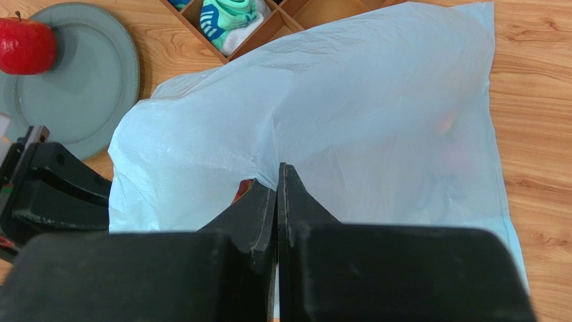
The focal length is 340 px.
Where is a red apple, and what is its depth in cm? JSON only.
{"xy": [19, 45], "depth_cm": 40.4}
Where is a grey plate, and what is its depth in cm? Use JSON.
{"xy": [104, 78], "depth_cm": 45.0}
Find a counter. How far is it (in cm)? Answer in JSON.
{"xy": [560, 63], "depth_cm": 37.2}
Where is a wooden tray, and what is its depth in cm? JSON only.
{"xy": [332, 4], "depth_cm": 41.7}
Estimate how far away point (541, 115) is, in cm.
37.0
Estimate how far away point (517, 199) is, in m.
0.37
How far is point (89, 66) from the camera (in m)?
0.46
